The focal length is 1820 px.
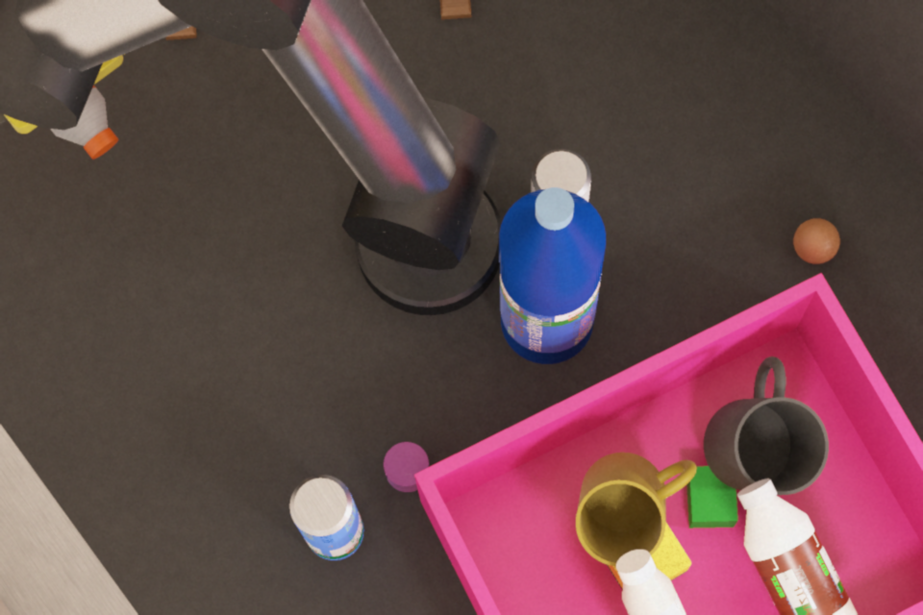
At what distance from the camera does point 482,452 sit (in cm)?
156.1

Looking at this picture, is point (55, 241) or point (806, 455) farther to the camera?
point (55, 241)

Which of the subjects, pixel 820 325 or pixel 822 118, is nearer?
pixel 820 325

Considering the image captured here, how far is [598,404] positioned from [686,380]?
0.13 metres

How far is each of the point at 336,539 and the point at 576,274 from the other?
31.4cm

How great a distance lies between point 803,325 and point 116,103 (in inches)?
27.67

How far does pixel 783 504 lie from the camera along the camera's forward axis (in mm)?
1510

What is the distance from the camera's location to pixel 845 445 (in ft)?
5.49

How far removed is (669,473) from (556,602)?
0.546ft

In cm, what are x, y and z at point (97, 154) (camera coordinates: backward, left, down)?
(-167.1, 33.5, -14.1)

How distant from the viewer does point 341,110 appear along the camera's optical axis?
137.2cm

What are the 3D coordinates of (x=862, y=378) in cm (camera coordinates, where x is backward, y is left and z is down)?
(-158.5, -35.0, 6.2)

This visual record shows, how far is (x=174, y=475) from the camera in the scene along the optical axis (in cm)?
168.4

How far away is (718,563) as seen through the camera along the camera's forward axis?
164.4cm

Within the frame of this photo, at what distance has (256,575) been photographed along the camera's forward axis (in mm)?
1655

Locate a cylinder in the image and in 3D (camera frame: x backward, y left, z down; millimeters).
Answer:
(405, 465), at (-1653, 51, 144)

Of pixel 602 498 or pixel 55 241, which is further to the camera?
pixel 55 241

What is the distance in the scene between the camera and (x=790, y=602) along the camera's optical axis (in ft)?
4.92
